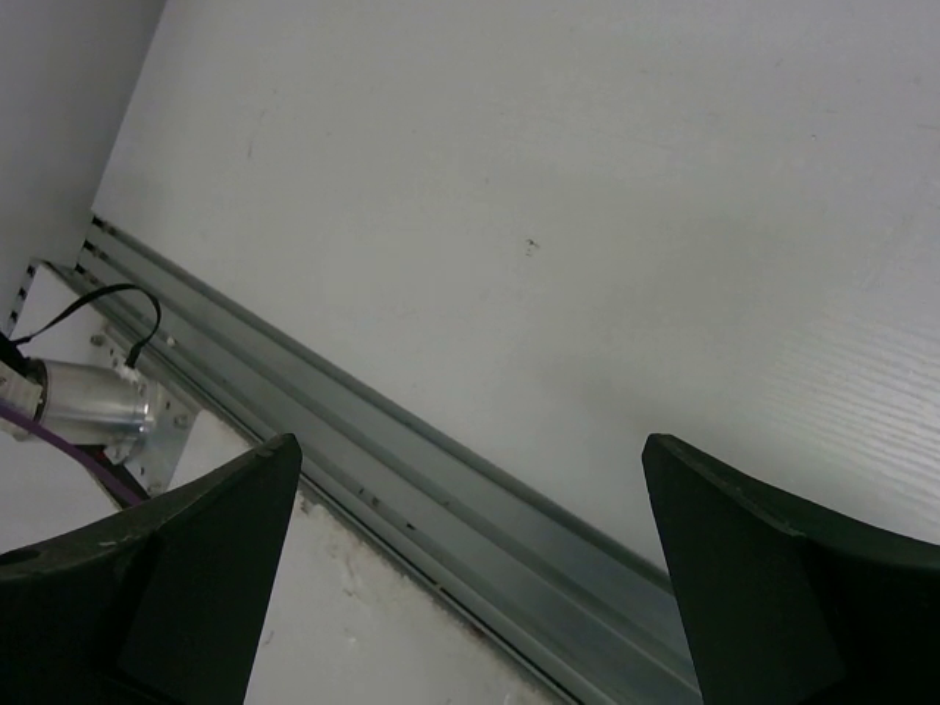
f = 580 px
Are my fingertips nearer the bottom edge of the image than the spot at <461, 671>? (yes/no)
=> No.
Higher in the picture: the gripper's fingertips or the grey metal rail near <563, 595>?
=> The gripper's fingertips.
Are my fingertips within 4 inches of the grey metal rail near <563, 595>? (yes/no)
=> No.
